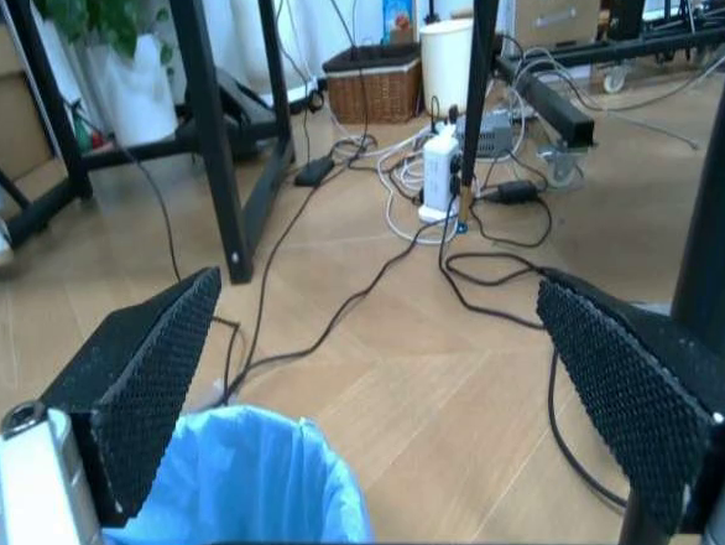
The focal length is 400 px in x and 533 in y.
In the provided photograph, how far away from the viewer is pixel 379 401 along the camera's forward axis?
674 mm

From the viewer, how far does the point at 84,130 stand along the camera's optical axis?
207.3 centimetres

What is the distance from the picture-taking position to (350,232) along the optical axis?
3.658 feet

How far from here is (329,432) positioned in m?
0.638

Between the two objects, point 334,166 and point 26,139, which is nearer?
point 334,166

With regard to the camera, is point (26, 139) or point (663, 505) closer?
point (663, 505)

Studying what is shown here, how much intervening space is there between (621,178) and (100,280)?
1.478m

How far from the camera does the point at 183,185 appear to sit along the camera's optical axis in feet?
5.202

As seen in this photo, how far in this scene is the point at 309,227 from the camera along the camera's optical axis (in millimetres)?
1163

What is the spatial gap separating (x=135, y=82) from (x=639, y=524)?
7.581 feet

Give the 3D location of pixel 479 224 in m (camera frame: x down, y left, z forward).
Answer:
(-0.092, -0.302, 1.052)

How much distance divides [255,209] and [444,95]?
0.942 m

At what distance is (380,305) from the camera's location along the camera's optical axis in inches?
33.90

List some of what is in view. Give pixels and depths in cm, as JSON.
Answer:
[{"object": "blue bag", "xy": [245, 482], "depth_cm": 36.5}]

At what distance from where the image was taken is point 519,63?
159.5 centimetres

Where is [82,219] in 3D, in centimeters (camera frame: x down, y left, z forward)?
(-14.9, 105.7, 146.9)

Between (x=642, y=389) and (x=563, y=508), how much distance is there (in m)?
0.512

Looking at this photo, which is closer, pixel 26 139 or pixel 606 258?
pixel 606 258
